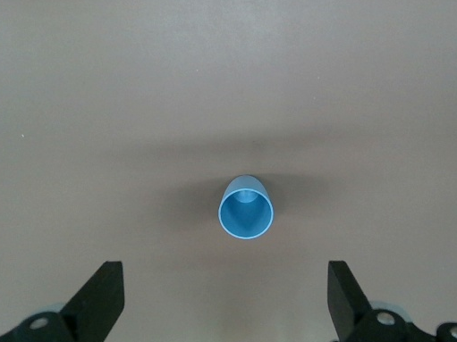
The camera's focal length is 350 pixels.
* **fingertips to the blue cup:** 17 inches
